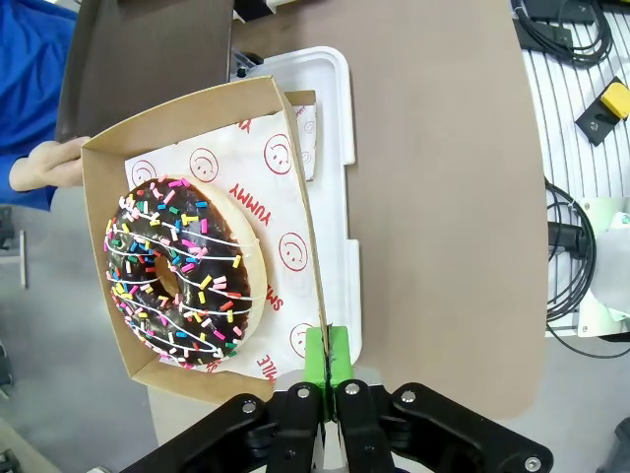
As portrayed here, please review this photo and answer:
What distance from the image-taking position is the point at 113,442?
1913 mm

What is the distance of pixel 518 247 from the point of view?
40.7 cm

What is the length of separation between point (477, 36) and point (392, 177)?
0.815 ft

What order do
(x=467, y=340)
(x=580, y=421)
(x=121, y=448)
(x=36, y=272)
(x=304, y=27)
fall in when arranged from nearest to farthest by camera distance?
1. (x=467, y=340)
2. (x=304, y=27)
3. (x=580, y=421)
4. (x=121, y=448)
5. (x=36, y=272)

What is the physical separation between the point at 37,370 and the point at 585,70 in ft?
11.967

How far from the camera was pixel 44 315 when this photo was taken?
6.983 ft

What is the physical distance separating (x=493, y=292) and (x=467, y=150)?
0.187 meters

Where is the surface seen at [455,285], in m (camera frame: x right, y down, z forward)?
(0.182, 0.056, 0.434)

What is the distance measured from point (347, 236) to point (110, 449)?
256.4cm

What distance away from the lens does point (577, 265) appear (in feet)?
1.553

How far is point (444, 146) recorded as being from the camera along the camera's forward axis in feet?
1.427

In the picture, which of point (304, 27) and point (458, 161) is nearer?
point (458, 161)

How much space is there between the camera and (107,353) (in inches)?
73.04

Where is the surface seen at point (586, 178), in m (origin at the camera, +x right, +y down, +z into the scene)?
(0.474, -0.109, 0.487)

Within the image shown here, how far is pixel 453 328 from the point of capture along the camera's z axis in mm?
435

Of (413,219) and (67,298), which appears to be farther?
(67,298)

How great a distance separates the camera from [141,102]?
34.8cm

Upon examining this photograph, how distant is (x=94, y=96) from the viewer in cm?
37.2

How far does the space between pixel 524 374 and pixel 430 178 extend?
0.975ft

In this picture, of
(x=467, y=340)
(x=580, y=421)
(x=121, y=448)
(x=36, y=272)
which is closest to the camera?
(x=467, y=340)

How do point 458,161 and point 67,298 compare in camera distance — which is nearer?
point 458,161

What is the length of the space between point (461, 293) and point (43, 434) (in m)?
3.804

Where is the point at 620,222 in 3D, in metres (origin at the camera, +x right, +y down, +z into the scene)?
(0.519, -0.033, 0.442)
